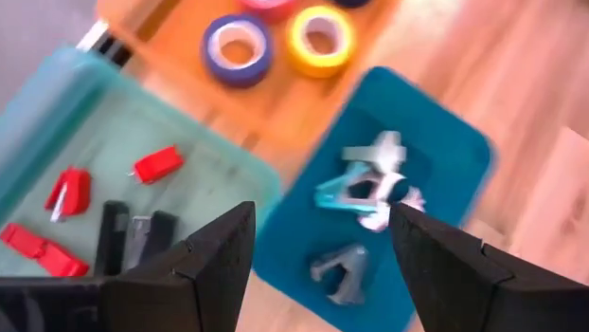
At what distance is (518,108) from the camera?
0.324 meters

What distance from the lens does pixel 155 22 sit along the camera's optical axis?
27.8 cm

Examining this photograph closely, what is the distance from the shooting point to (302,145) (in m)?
0.288

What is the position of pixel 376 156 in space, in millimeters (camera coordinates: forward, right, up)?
(258, 69, 8)

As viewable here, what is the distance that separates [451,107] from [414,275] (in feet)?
0.896

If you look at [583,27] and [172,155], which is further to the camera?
[583,27]

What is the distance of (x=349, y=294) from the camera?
252 millimetres

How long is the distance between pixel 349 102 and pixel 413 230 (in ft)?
0.537

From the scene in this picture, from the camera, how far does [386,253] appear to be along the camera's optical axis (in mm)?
282

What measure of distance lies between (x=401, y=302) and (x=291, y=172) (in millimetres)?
140

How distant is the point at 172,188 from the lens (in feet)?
0.881

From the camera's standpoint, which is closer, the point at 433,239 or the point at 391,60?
the point at 433,239

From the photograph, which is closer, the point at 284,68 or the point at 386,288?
the point at 386,288

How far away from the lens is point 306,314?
0.269 meters

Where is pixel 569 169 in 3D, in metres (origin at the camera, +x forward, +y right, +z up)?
(0.323, 0.295, -0.004)

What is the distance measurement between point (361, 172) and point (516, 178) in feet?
0.588

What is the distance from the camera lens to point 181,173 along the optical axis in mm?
271

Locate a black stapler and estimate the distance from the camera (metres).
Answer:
(133, 236), 0.240 metres
